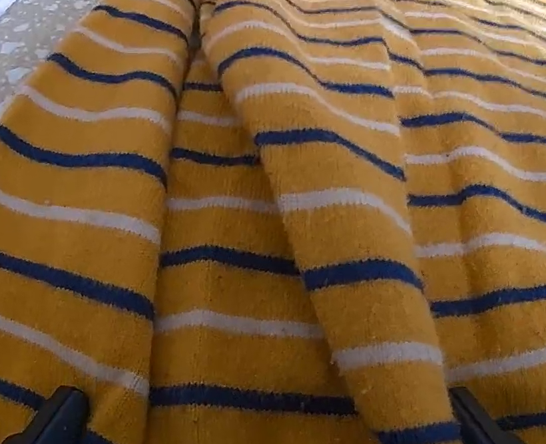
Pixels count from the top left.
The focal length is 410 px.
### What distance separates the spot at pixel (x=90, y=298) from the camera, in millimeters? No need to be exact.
In camera coordinates, the spot at pixel (x=90, y=298) has a depth of 105mm.

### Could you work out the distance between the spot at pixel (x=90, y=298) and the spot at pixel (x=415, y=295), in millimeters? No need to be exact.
The vector from the spot at pixel (x=90, y=298) to the spot at pixel (x=415, y=295) has a length of 86mm.

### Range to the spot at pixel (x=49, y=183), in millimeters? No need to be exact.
The spot at pixel (x=49, y=183) appears at a camera distance of 120mm.

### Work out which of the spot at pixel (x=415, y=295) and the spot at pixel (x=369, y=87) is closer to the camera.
Between the spot at pixel (x=415, y=295) and the spot at pixel (x=369, y=87), the one closer to the camera is the spot at pixel (x=415, y=295).

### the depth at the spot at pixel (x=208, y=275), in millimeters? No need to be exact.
Measured from the camera, the spot at pixel (x=208, y=275) is 116mm away.

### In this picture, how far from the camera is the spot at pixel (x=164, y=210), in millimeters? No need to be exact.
The camera sees the spot at pixel (x=164, y=210) at a depth of 125mm.

